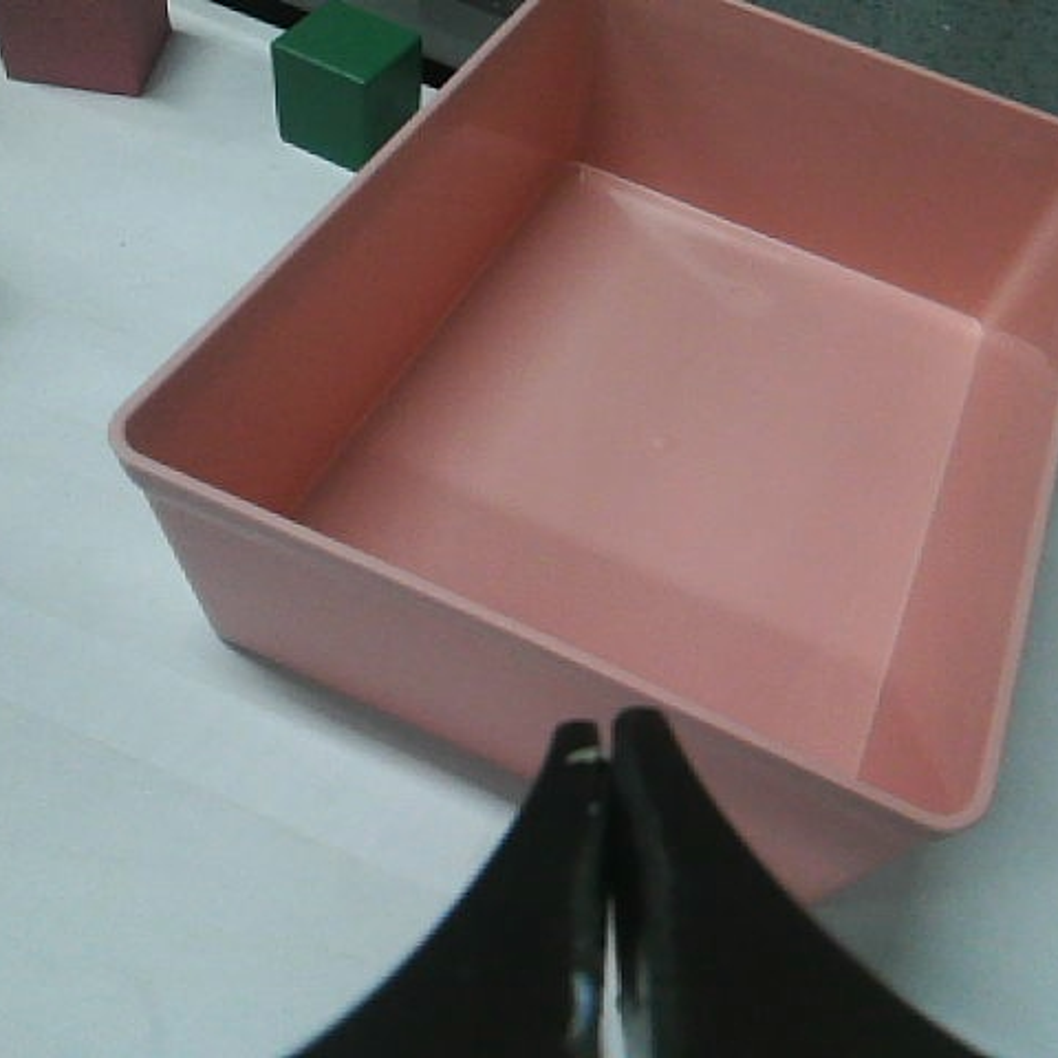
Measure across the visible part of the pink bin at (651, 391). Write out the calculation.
Physical span ≈ 23.7 cm
Edges: (270, 265), (1038, 547)
Apparent span = √((1038 − 270)² + (547 − 265)²) = 818 px
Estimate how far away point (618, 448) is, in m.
0.430
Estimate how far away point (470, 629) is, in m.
0.271
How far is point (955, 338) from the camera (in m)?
0.506
